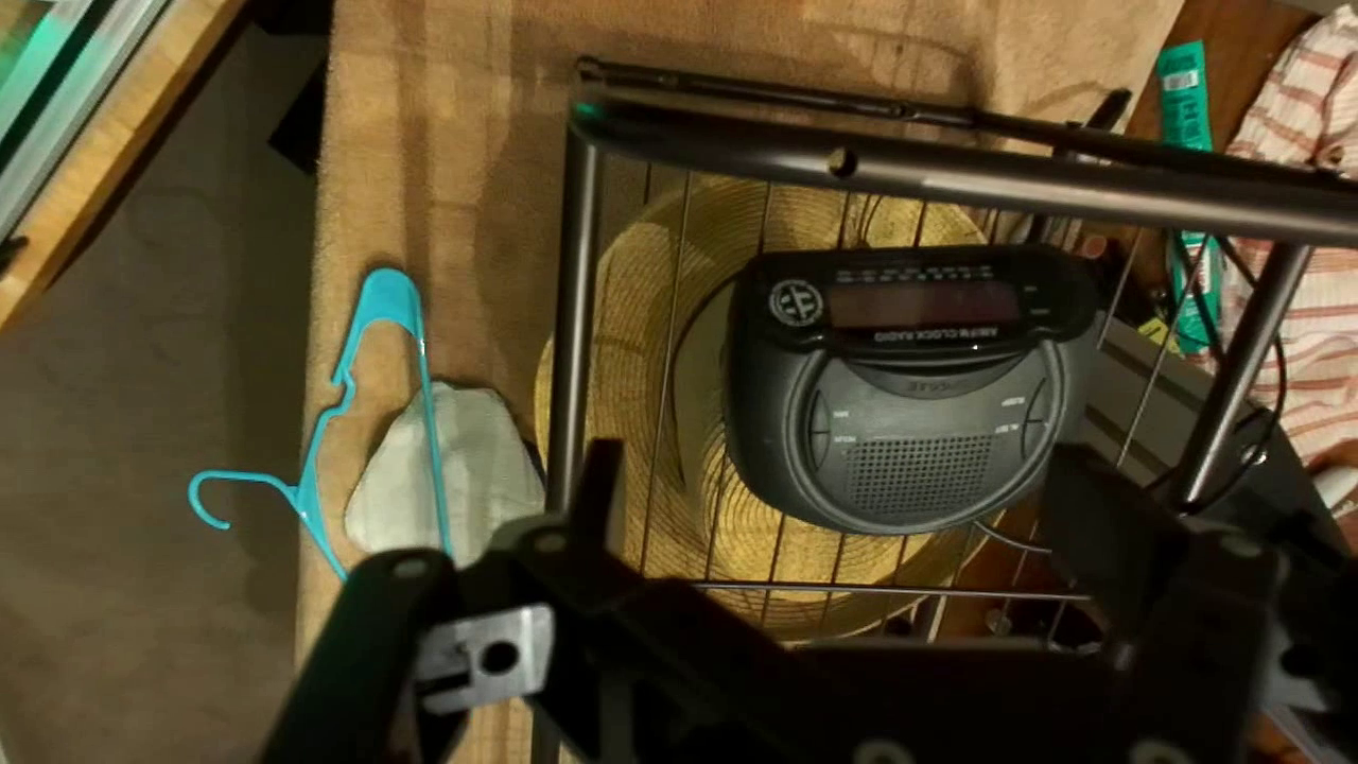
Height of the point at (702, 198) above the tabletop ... 6 inches
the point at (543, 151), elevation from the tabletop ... 0 inches
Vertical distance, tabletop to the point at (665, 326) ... 6 inches
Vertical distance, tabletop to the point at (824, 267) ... 13 inches
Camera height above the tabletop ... 24 inches
